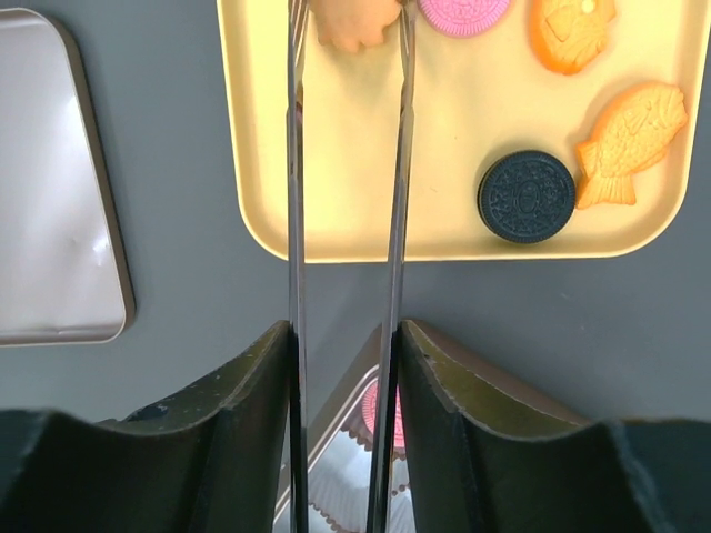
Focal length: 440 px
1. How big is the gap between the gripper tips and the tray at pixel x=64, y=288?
Approximately 21cm
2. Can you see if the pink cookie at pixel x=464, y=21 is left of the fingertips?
No
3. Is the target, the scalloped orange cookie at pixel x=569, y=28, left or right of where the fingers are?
Right
